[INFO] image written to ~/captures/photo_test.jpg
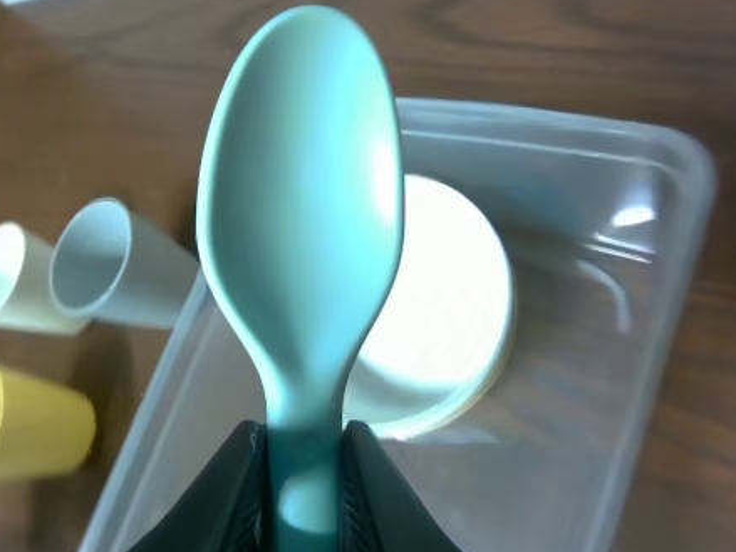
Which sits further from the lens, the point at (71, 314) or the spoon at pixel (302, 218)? The point at (71, 314).
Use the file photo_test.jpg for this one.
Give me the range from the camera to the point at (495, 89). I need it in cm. Roughly 33.1cm.
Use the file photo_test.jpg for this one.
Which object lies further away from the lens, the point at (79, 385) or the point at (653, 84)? The point at (79, 385).
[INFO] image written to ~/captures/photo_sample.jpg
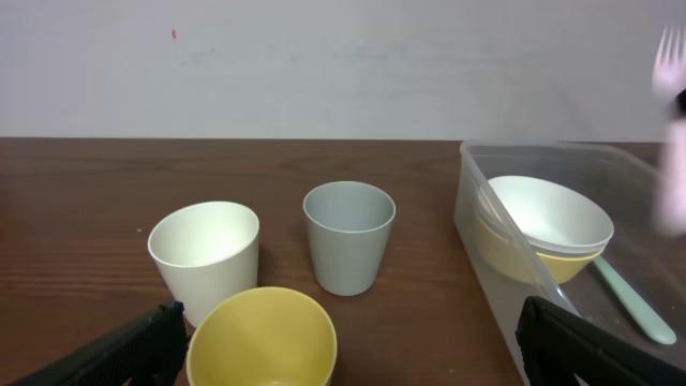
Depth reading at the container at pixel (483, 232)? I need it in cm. Roughly 30.0cm.
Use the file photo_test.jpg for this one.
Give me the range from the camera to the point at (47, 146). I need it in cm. Roughly 55.3cm.
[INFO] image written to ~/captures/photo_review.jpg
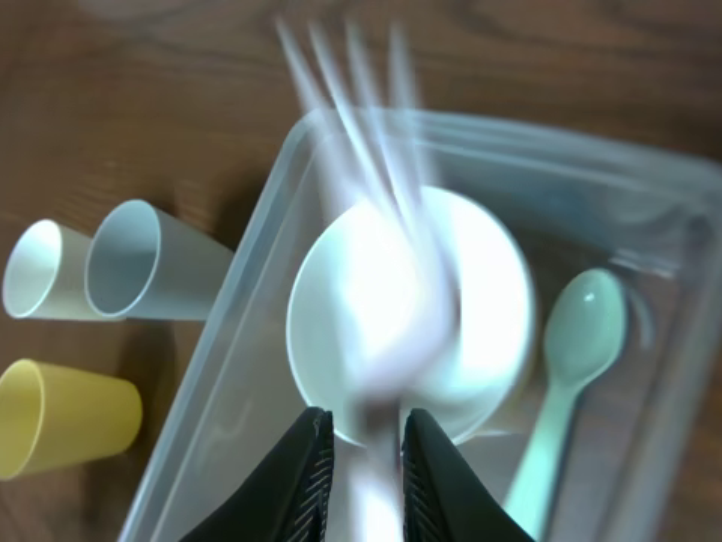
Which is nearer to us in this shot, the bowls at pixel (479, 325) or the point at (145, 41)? The bowls at pixel (479, 325).
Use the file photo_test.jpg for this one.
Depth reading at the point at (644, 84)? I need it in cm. Roughly 29.4cm.
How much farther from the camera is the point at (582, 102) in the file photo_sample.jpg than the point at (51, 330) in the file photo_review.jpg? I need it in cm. 9.3cm.
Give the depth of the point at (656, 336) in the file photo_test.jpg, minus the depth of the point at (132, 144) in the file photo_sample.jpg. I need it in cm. -30.9cm.
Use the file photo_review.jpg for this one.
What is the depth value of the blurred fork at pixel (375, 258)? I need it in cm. Roughly 23.7cm.
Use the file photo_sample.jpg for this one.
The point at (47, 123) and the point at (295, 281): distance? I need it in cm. Roughly 53.5cm.
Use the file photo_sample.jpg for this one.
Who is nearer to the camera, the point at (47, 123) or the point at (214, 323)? The point at (214, 323).
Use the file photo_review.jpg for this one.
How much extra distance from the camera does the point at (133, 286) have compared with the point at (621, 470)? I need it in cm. Roughly 11.9cm.
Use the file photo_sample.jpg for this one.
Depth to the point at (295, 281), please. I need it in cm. Roughly 32.8cm.
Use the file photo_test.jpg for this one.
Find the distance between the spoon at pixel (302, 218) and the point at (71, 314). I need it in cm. Roughly 27.7cm.
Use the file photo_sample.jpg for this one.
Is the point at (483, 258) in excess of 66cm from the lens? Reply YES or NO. NO.
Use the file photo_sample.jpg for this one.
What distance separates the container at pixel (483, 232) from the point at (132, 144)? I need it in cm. Roughly 55.0cm.
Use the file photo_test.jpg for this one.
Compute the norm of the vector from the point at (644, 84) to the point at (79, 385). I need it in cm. Roughly 43.0cm.
